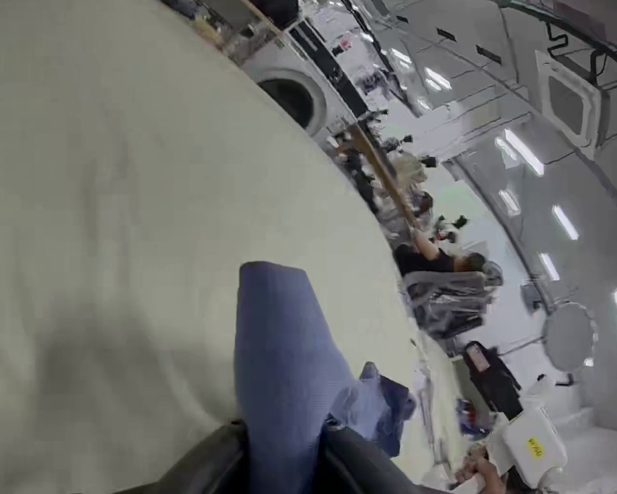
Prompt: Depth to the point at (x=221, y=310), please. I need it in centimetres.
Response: About 23.0 cm

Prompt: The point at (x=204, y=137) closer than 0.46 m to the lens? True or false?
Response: True

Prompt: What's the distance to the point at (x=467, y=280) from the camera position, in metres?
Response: About 1.469 m

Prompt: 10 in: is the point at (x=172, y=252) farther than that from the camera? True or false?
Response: False

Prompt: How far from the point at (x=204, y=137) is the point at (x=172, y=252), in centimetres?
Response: About 21.2 cm

